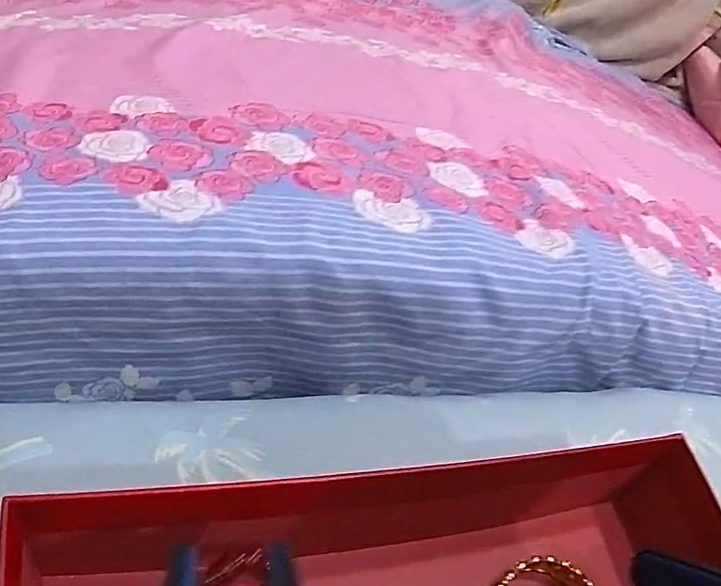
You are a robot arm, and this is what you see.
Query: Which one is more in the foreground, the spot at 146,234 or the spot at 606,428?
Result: the spot at 146,234
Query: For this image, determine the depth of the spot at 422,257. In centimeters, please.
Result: 26.8cm
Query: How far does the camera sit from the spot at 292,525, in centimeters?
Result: 15.7cm
